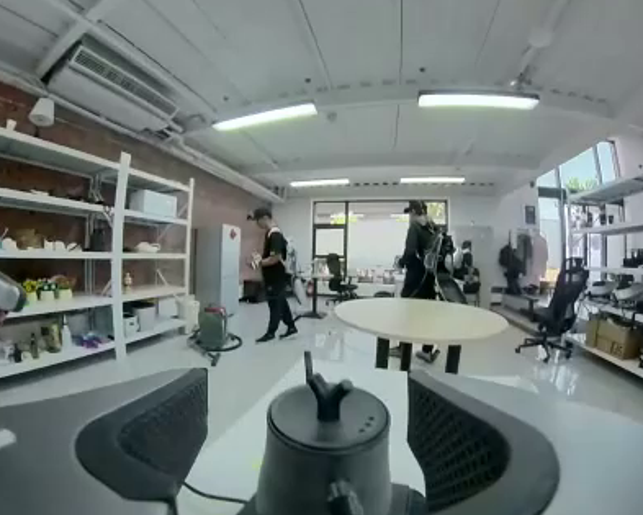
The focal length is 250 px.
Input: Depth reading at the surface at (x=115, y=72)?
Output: 1.46 meters
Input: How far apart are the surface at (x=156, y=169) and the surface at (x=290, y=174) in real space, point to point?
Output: 2.45 meters
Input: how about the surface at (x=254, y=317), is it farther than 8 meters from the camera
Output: nope
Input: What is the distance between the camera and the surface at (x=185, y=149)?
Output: 3.01 meters
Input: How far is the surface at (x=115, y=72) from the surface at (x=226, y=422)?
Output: 3.00 meters
